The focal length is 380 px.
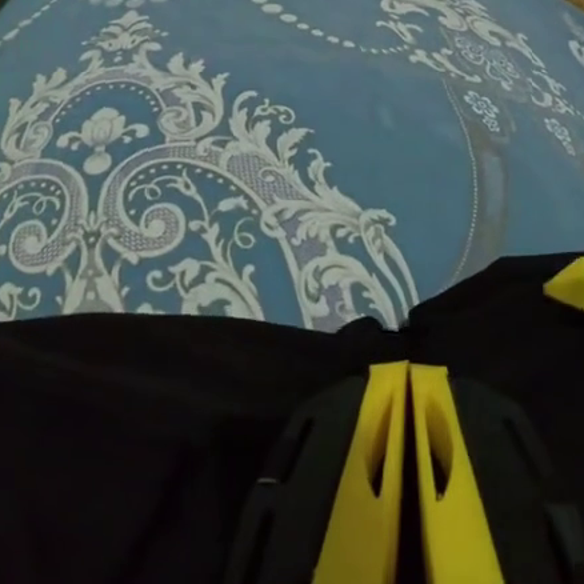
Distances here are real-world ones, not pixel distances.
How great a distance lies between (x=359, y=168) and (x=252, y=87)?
6.00 inches

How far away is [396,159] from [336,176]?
75 mm

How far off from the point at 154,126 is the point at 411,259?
28.2 cm

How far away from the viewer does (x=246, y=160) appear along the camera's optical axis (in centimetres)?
35.2

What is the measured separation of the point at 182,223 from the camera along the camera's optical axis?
12.54 inches

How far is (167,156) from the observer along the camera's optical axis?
0.34 m

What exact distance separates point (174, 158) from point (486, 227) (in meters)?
0.32

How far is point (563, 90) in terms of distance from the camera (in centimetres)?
55.0

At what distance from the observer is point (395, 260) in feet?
1.09

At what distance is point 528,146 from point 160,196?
46.4cm

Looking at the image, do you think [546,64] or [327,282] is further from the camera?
[546,64]

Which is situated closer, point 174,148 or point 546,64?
point 174,148

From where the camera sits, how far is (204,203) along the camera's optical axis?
0.33m

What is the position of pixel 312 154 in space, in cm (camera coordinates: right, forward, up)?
(1.4, 36.7, 13.6)

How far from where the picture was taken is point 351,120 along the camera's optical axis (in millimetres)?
394

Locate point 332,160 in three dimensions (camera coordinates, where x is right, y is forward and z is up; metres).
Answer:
(0.034, 0.367, 0.130)

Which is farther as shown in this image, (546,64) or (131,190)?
(546,64)

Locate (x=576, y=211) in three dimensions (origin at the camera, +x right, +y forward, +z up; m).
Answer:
(0.377, 0.417, 0.136)

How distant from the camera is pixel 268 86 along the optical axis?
0.40m

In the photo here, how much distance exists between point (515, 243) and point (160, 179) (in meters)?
0.36

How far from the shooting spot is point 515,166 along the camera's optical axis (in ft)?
1.38
